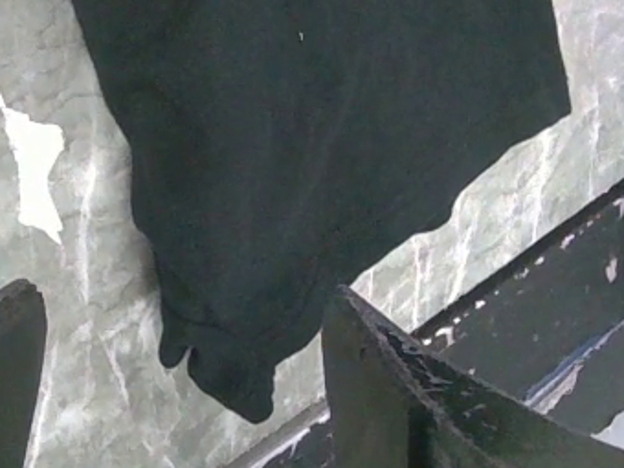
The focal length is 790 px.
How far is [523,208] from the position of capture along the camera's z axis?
0.35 m

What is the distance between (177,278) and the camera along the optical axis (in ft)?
0.72

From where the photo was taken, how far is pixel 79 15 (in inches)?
8.10

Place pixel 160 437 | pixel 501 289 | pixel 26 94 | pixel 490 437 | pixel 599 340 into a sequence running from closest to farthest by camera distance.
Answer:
1. pixel 490 437
2. pixel 26 94
3. pixel 160 437
4. pixel 501 289
5. pixel 599 340

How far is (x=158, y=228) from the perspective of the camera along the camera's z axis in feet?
0.71

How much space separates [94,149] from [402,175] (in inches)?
4.62

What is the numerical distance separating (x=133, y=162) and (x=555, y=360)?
245mm

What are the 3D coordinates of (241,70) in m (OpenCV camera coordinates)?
(-0.022, -0.049, 0.235)

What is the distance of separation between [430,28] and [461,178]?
6.1cm

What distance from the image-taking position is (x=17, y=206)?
208 mm

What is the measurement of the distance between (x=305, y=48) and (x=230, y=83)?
0.03m

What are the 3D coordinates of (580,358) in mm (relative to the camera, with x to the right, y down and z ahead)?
(125, 59, 396)

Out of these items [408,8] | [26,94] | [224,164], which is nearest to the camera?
[26,94]

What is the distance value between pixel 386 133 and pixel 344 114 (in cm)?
2.1

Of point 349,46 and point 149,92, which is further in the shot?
point 349,46

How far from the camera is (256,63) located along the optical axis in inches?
9.40

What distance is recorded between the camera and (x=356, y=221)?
277 millimetres

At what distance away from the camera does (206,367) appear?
22.2cm

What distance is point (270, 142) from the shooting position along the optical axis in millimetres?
245

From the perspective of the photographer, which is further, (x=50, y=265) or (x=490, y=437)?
(x=50, y=265)

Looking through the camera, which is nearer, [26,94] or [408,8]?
[26,94]

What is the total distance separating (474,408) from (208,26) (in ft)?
0.54

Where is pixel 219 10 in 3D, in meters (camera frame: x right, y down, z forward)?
(-0.028, -0.066, 0.228)
